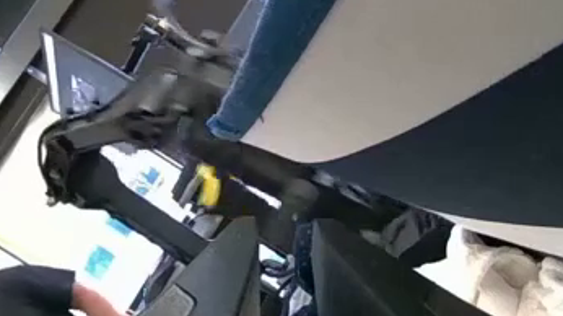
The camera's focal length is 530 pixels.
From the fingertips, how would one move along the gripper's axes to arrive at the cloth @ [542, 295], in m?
Right: 0.153 m, down: 0.117 m, forward: 0.140 m.
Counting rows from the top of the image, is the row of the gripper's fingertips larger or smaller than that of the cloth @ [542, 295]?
Smaller.
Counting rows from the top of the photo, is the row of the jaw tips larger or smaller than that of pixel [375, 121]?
Larger.
